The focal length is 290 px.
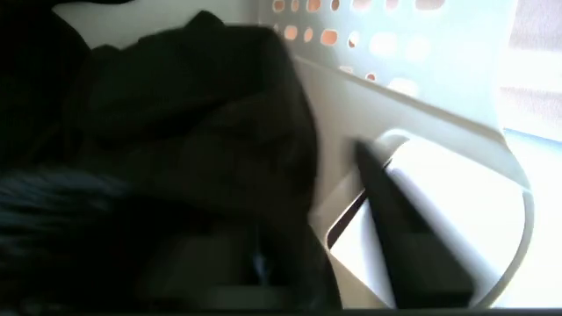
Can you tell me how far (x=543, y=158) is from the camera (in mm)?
412

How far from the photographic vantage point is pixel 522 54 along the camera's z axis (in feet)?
1.07

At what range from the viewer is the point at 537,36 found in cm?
30.1

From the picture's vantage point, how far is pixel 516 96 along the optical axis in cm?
40.1
